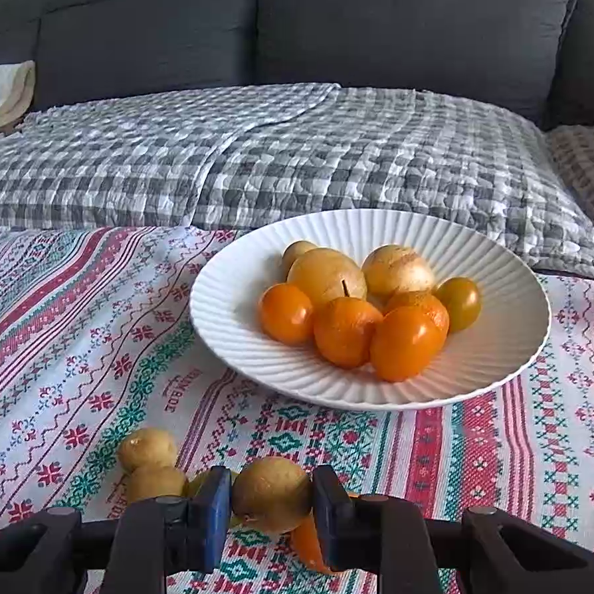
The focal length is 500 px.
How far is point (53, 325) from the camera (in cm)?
34.1
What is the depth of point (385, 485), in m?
0.217
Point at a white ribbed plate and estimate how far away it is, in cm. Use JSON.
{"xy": [482, 357], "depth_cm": 24.2}
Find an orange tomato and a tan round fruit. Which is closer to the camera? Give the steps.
Orange tomato: at (287, 315), depth ≈ 26.6 cm
Tan round fruit: at (272, 488), depth ≈ 13.0 cm
Compare the depths: 13.0 < 26.6
Closer: tan round fruit
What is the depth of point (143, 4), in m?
0.835
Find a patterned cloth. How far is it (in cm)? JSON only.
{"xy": [25, 351], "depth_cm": 31.4}
